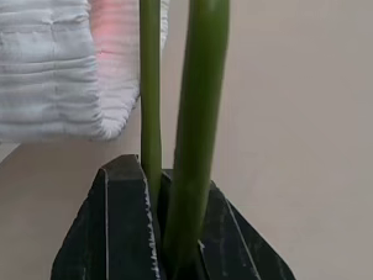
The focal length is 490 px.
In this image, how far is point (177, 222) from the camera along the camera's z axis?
0.065 m

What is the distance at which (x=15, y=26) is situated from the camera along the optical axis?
9.9 cm

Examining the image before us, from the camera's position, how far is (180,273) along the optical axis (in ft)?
0.226

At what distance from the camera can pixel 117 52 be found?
10.7 centimetres

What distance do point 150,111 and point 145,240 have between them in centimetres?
2.9

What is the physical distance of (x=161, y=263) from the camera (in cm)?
6.6

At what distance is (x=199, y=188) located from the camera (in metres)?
0.063

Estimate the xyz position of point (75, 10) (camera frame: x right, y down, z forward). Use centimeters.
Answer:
(-2.2, -2.6, 9.6)

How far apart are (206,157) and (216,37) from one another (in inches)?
0.58

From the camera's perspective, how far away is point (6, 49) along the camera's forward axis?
0.099 m

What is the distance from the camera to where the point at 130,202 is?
73 mm

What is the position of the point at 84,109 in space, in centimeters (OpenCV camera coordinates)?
(-2.1, -0.6, 9.8)

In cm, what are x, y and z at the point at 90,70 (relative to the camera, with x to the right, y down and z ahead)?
(-1.9, -1.4, 9.7)

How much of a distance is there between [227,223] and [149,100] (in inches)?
1.13

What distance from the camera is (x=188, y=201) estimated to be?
2.50 inches

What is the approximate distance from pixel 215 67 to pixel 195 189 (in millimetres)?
16

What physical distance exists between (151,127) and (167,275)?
27 mm
